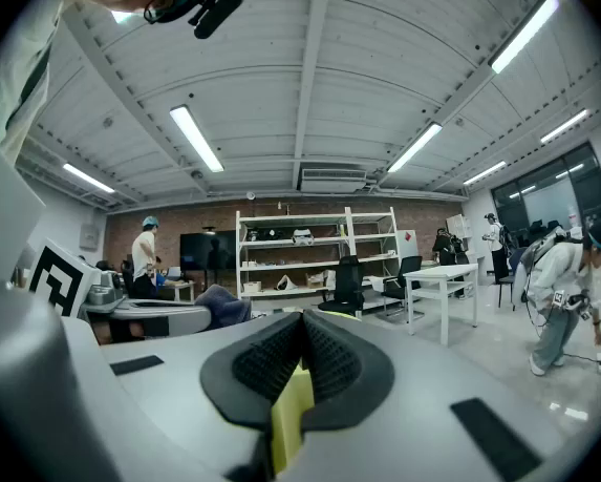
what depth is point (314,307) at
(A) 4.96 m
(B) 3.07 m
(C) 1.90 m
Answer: B
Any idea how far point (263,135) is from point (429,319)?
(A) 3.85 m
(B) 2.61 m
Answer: A
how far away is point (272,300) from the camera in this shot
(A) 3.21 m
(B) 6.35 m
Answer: A
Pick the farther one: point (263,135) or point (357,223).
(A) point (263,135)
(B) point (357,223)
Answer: B
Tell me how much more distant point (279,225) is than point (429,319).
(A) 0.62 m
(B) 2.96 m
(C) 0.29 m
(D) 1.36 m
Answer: D
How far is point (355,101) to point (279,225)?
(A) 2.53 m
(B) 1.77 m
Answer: A
